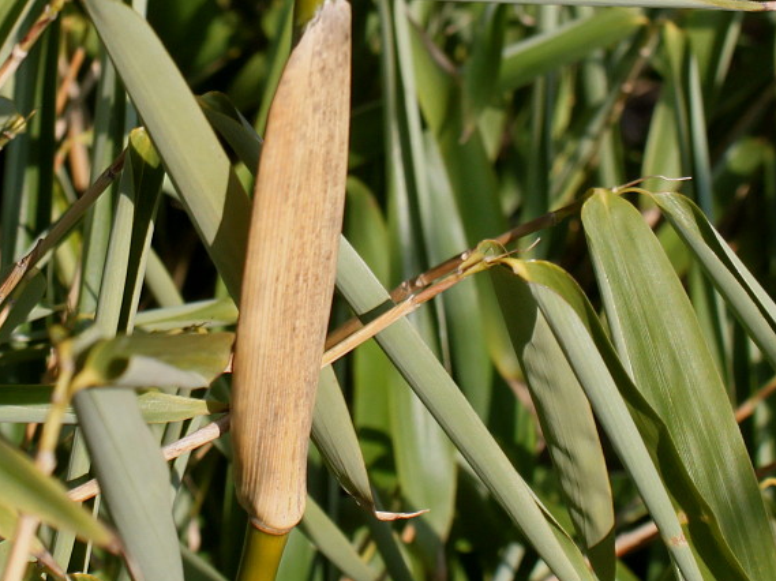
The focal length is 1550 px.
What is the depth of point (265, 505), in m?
0.36
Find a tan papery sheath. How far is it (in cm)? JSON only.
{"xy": [292, 270], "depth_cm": 33.8}
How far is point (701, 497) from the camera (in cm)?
39.3
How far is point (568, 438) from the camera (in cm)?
40.8
